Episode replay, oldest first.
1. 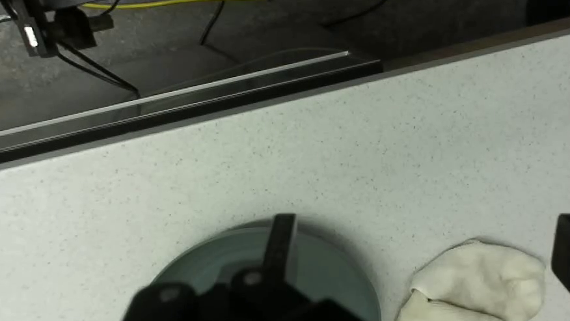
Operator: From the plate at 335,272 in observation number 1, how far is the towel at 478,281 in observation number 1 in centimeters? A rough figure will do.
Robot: 16 cm.
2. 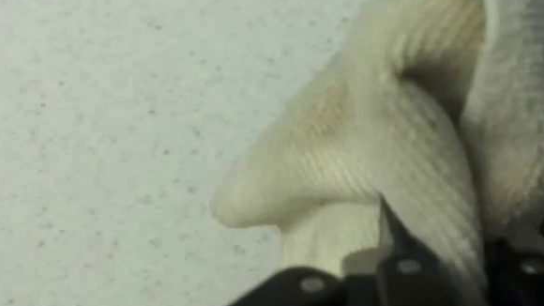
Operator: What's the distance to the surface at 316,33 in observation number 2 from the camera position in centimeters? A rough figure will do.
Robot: 26 cm.
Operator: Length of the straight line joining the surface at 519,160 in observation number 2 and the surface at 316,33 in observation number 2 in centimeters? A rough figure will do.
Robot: 13 cm.
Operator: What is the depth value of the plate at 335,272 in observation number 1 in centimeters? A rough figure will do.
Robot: 50 cm.
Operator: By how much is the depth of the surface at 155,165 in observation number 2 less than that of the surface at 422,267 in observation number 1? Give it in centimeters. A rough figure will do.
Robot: 22 cm.
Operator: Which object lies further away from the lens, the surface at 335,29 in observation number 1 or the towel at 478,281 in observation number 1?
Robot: The surface at 335,29 in observation number 1.
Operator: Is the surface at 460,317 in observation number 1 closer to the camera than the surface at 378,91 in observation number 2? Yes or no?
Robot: No.
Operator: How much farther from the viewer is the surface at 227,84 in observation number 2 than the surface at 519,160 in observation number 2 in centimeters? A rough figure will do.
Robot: 14 cm.
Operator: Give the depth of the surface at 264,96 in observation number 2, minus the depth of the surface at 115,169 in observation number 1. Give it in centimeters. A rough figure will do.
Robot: -19 cm.
